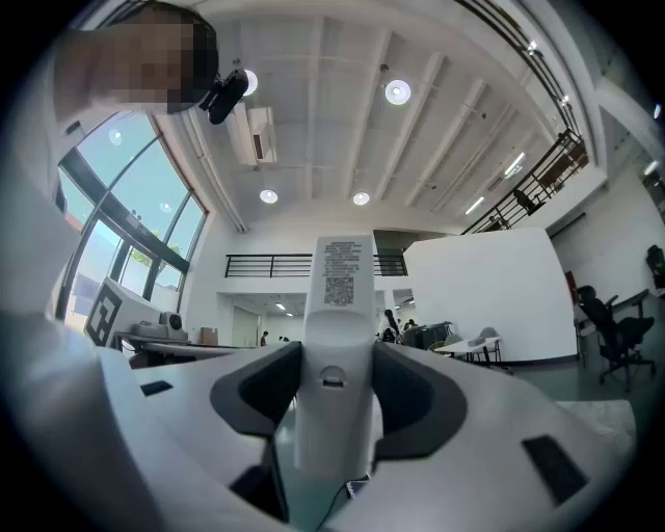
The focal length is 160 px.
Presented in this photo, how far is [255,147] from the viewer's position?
9.569ft

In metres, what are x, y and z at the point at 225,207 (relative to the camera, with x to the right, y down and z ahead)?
(-3.454, -1.849, 4.188)

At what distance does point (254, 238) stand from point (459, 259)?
613.9 centimetres

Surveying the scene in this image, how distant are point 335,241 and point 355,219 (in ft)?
19.39

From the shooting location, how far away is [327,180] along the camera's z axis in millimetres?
4914

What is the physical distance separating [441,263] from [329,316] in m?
4.54

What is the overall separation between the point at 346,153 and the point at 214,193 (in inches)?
161.99

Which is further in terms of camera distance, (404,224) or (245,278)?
(404,224)

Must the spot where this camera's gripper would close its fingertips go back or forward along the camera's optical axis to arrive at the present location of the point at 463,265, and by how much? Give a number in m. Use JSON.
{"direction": "forward", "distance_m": 2.875}

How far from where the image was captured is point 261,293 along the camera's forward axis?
4.42 metres

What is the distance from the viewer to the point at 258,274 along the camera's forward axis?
464.9 centimetres

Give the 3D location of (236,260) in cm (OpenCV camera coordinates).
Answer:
(-331.4, -18.8, 472.9)

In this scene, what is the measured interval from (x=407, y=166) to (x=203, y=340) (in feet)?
24.88

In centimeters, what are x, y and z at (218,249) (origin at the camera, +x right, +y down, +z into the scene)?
(-364.2, -49.9, 421.7)

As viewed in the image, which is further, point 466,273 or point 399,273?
point 399,273

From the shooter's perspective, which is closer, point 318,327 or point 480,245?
point 318,327

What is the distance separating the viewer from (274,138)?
3.20 metres

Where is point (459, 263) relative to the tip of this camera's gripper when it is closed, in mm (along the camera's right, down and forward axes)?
(2899, -112, 2997)

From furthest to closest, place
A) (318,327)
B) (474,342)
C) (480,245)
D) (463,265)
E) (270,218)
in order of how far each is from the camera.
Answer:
(270,218), (463,265), (480,245), (474,342), (318,327)

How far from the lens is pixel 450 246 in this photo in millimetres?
3359

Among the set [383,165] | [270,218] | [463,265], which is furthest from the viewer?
[270,218]

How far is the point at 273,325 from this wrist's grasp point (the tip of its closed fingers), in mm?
6828

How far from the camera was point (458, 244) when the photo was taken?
10.238 ft

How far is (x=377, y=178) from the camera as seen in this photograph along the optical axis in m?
4.83

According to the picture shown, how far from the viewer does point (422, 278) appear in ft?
14.34

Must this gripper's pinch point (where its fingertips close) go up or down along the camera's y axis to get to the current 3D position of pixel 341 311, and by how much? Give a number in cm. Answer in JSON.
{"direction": "up", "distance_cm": 2.6}

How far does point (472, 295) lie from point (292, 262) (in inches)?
193.79
